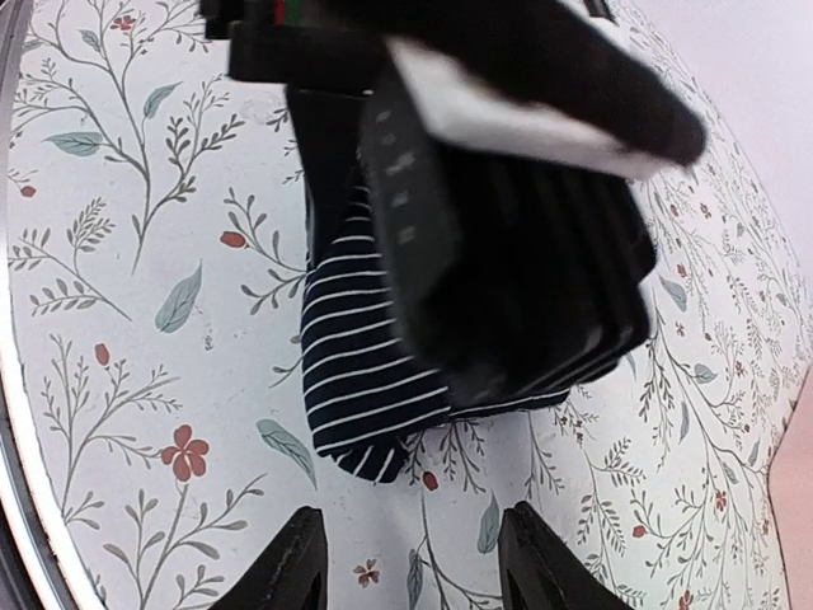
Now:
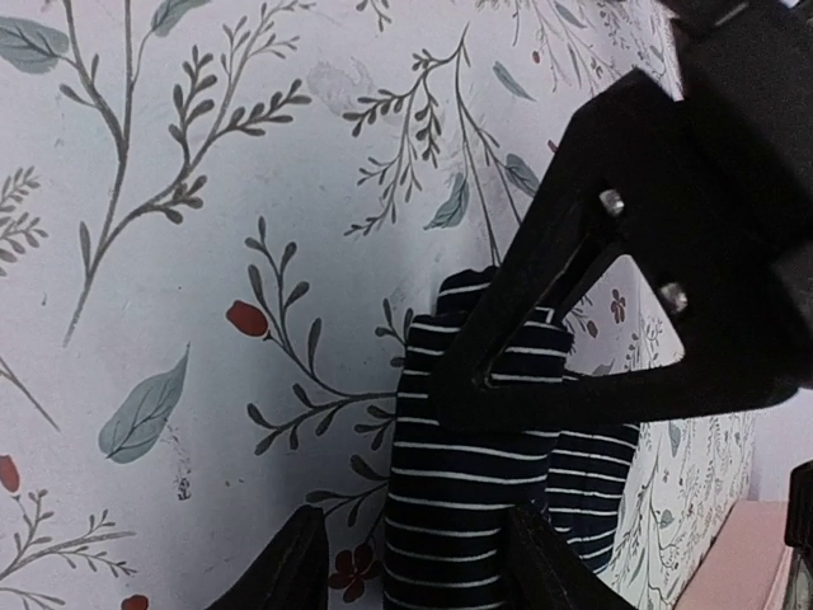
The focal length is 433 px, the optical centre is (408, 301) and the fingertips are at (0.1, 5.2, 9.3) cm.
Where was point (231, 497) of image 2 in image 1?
[239, 344]
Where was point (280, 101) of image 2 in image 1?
[226, 128]
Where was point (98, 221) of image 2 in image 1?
[141, 212]
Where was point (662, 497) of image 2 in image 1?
[685, 351]
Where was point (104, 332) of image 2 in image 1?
[153, 263]
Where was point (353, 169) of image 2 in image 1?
[280, 149]
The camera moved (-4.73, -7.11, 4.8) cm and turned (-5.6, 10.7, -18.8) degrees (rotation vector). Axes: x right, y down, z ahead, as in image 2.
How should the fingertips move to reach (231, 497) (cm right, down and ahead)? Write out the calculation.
Same point in image 1: (239, 344)
Lens distortion: too large to triangulate
Depth by eye ≈ 9.1 cm
Right of the camera ≈ -4.3 cm
Down from the camera ≈ 4.7 cm
Offset = (right, down, depth) - fingertips = (-4.3, 4.7, 9.1) - (0.1, 5.2, 9.3) = (-4.4, -0.5, -0.2) cm
Is that point where the fingertips would close? maybe
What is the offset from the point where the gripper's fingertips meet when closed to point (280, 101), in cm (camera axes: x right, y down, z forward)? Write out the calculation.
Same point in image 1: (226, 128)
Lens distortion: too large to triangulate
Depth by eye ≈ 10.6 cm
Right of the camera ≈ -3.5 cm
Down from the camera ≈ -5.5 cm
Offset = (right, down, depth) - fingertips = (-3.5, -5.5, 10.6) - (0.1, 5.2, 9.3) = (-3.6, -10.7, 1.3) cm
Is that point where the fingertips would close? no
